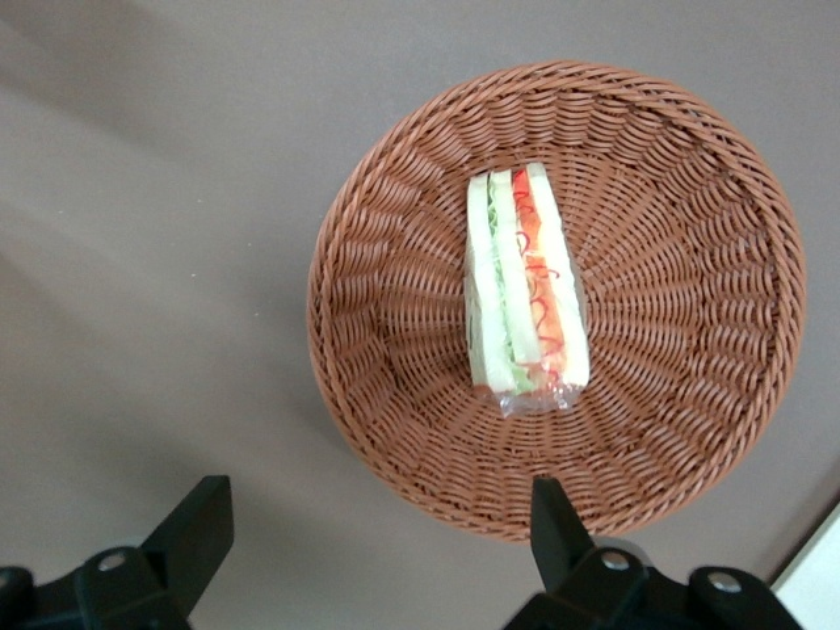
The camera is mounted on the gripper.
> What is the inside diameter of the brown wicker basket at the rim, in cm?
27
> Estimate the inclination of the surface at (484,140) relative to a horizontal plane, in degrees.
60
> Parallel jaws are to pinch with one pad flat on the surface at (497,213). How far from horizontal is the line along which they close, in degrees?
44
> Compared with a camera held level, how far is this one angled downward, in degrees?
80
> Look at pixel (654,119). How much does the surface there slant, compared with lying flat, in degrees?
67
